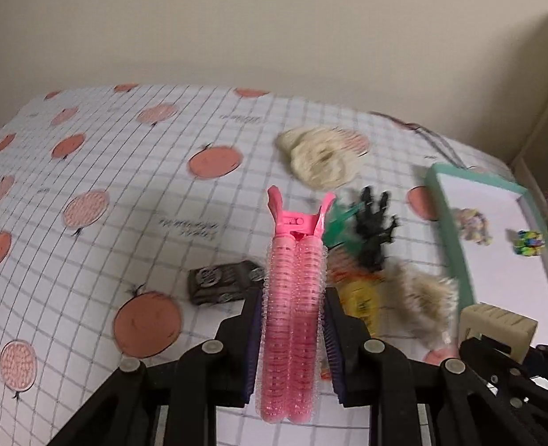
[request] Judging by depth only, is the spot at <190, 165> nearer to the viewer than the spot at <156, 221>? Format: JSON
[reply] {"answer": false}
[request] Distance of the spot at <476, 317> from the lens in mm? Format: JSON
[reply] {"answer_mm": 124}
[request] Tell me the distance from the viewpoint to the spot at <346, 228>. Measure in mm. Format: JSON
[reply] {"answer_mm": 289}
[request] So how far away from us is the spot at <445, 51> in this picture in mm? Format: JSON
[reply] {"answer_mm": 362}
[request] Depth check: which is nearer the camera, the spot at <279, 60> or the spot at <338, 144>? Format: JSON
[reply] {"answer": "spot at <338, 144>"}
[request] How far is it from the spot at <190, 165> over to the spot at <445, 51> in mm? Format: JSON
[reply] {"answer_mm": 497}
